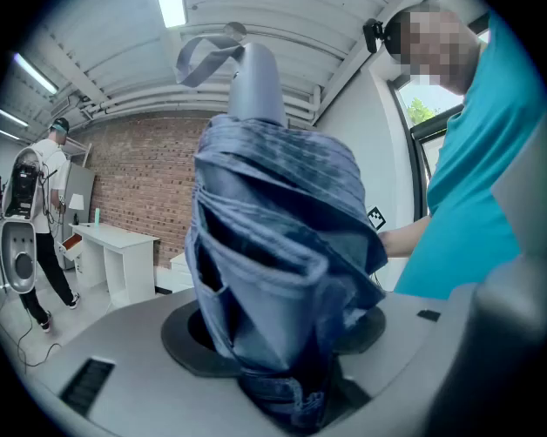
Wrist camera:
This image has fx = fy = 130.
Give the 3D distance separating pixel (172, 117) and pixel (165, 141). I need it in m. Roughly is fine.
0.4
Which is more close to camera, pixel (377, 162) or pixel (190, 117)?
pixel (377, 162)
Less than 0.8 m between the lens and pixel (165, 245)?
no
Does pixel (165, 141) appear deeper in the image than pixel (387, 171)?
yes
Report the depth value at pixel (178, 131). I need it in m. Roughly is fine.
1.4
